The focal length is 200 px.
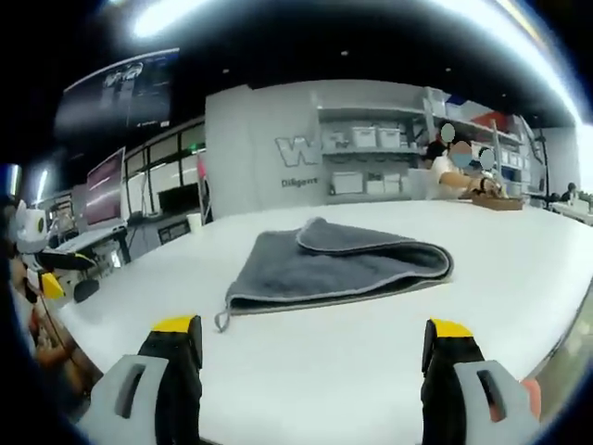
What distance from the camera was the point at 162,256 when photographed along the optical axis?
0.50 m

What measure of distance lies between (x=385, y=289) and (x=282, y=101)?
10.217 ft

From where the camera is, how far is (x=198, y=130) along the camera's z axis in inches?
116.22

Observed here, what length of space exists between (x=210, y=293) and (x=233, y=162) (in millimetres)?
2756

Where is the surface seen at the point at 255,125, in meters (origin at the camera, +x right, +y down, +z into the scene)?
(-0.795, -1.603, 2.587)

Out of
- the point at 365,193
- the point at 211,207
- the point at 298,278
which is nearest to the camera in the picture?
the point at 298,278

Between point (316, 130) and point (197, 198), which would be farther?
point (197, 198)

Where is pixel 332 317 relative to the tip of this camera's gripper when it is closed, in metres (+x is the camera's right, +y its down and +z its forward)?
(0.018, 0.048, 0.092)

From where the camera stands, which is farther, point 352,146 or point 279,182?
point 279,182

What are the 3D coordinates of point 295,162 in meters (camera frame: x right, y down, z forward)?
(-0.185, -1.011, 2.763)

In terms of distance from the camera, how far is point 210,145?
2506 mm

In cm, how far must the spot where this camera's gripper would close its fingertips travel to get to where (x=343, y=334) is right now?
8.6

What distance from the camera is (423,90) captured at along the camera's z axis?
1.93 meters

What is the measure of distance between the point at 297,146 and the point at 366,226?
2.44m

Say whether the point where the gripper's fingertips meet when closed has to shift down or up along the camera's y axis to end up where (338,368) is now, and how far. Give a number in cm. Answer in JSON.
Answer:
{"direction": "down", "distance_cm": 6.8}

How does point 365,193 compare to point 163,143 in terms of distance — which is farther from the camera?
point 163,143

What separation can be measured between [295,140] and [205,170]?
1413mm

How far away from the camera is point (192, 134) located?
297.6cm

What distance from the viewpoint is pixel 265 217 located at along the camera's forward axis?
1.03 m

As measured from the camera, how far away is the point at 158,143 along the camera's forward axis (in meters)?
2.99

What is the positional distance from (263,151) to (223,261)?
263.9cm

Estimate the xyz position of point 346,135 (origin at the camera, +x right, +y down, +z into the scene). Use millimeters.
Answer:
(487, -1186, 2196)

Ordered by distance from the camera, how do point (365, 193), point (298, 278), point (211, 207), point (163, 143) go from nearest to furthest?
point (298, 278), point (365, 193), point (211, 207), point (163, 143)

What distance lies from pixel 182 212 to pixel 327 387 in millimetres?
2764

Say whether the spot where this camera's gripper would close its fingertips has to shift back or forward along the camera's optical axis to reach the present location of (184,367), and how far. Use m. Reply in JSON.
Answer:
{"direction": "back", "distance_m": 0.072}

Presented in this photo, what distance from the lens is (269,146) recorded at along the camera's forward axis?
268.7 cm

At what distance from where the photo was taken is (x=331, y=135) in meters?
2.21
